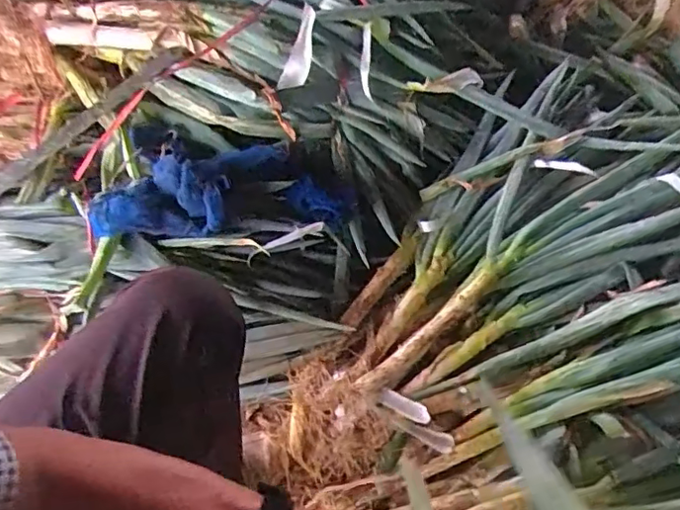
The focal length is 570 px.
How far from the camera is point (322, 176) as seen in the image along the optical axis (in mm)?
920

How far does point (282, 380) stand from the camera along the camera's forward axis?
2.847ft

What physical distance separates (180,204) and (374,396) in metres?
0.39

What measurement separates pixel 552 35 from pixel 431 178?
0.49 metres

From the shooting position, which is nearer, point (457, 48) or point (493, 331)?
point (493, 331)

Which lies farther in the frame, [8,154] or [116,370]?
[8,154]

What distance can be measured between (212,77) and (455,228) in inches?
17.86

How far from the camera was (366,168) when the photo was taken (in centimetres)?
95.9

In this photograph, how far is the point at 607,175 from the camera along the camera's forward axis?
37.80 inches

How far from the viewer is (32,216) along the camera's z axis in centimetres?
80.4

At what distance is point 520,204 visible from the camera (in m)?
0.97

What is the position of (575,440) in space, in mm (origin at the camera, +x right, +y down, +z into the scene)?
(311, 244, 757)

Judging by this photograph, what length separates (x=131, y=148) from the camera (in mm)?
840

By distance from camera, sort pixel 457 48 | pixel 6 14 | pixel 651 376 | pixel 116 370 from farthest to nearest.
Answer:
pixel 457 48, pixel 6 14, pixel 651 376, pixel 116 370

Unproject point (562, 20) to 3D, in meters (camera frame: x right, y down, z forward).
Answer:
(0.474, -0.500, 1.222)

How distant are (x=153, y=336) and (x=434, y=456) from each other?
0.48 meters

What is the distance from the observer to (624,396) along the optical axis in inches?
30.24

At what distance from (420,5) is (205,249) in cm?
54.6

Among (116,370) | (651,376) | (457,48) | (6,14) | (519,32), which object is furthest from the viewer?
(519,32)

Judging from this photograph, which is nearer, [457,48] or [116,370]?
[116,370]

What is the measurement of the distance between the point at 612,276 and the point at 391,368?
1.224 ft

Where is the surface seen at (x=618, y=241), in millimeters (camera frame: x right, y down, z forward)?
(439, -21, 906)

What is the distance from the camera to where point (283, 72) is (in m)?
0.86
